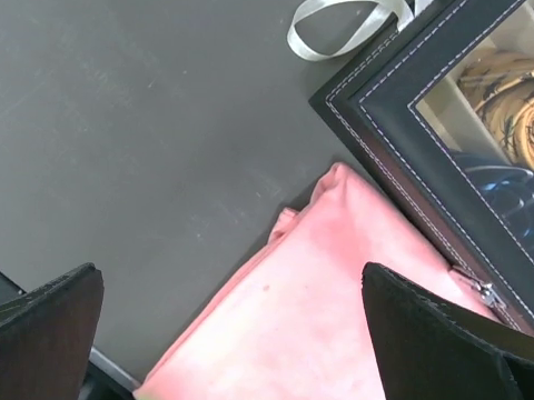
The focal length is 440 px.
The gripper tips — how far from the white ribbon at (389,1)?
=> Approx. 219 mm
